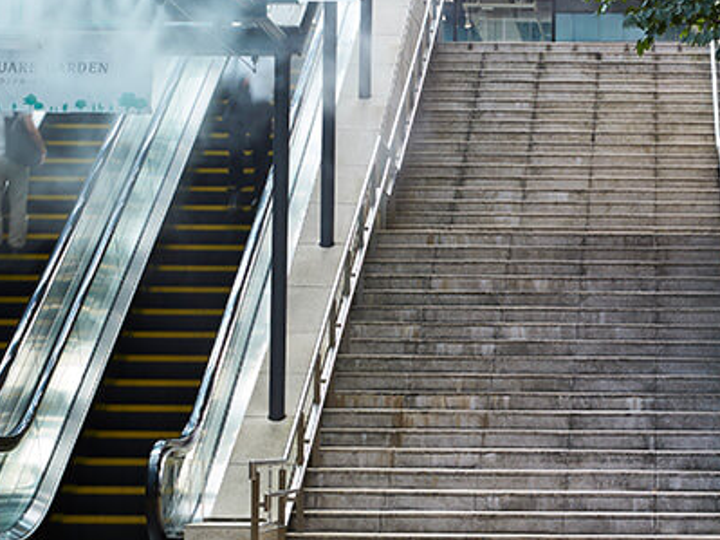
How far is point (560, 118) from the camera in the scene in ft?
64.4

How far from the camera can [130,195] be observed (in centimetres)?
1482

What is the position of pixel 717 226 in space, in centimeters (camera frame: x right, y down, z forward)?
(351, -43, 1716)

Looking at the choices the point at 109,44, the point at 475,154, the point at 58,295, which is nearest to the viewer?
the point at 109,44

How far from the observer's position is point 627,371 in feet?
46.3

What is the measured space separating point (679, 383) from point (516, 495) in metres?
2.25

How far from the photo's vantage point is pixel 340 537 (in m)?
11.8

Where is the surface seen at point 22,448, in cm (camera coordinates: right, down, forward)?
(-230, 122, 1164)

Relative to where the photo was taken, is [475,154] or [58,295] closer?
[58,295]

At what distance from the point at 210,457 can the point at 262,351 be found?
1573 mm

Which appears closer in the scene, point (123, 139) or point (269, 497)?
point (269, 497)

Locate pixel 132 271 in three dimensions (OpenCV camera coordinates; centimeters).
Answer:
(-192, 2, 1446)

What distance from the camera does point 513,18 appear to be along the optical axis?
2969cm

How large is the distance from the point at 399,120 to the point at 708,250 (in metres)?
3.84

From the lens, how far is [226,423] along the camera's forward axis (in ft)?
40.4

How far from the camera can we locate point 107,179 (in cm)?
1516

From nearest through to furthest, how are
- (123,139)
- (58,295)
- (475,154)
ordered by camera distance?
(58,295) < (123,139) < (475,154)

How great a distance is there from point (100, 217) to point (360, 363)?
2554mm

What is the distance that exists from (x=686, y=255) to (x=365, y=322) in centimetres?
331

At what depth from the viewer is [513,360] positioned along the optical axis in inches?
565

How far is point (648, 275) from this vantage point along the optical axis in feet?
52.0

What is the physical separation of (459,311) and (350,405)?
6.33ft

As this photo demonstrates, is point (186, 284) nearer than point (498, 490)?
No
